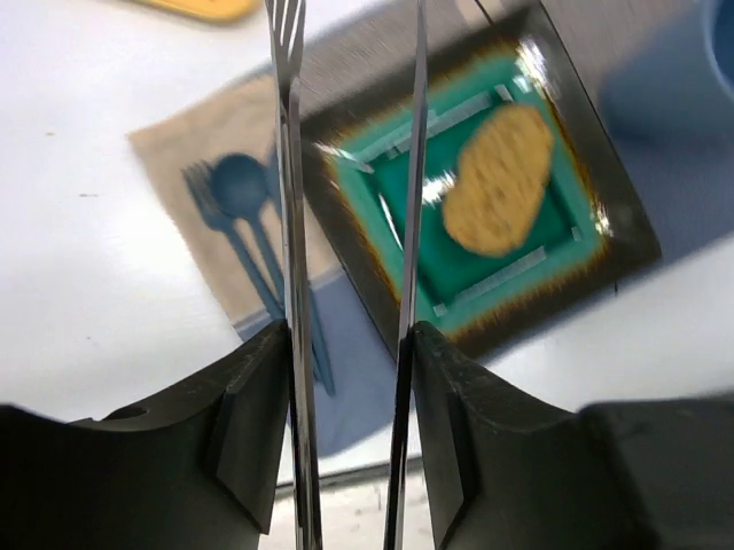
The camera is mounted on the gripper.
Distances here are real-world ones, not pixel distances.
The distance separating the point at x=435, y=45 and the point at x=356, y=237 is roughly 14.6 centimetres.
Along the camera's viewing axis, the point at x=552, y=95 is 31.5 centimetres out.
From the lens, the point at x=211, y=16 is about 31.4 centimetres away.
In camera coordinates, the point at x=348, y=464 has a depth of 34.0 centimetres.
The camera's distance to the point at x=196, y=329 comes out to 33.1 centimetres.
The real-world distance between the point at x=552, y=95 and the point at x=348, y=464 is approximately 30.9 centimetres.
